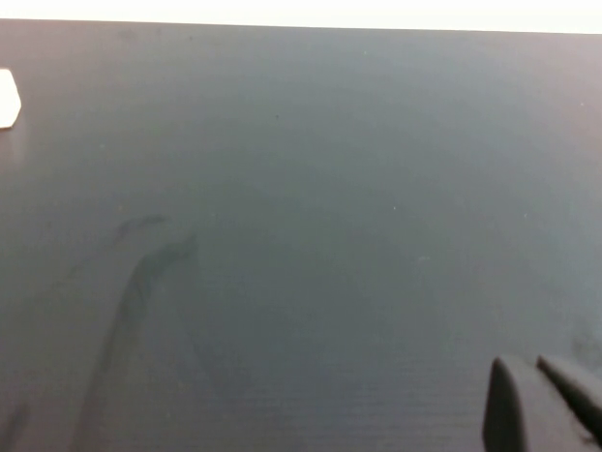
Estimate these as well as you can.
(1) Between the point at column 52, row 65 and the point at column 268, row 242, which is at greater depth?
Solution: point at column 52, row 65
(2) between the point at column 304, row 205 and the point at column 411, row 40 which is further from camera
Solution: point at column 411, row 40
(3) Looking at this photo, what's the depth of the point at column 233, row 125? Answer in millimeters.
Solution: 379
(4) The point at column 370, row 436 — depth? Answer in millimeters.
Solution: 217
(5) Say whether the point at column 450, row 420 is located less than 100 millimetres from the camera that shot this.
Solution: Nope.
(6) What is the direct line distance between the point at column 450, row 420 and the point at column 233, row 125? Answer in millimeters.
Solution: 231
